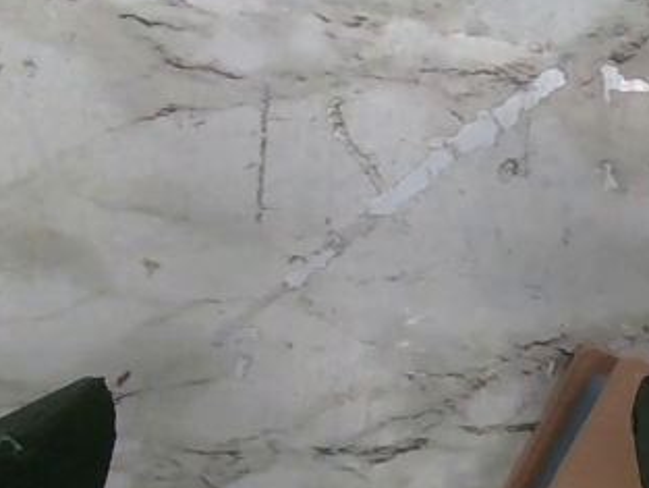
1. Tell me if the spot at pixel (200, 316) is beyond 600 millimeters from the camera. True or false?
False.
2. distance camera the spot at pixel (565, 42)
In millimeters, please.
Estimated at 234 millimeters.
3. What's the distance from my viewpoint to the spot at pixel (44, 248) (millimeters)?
It's roughly 212 millimeters from the lens.
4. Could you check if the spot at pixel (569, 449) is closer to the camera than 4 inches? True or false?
False.
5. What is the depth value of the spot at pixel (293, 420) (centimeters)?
Estimated at 23.0 centimeters.
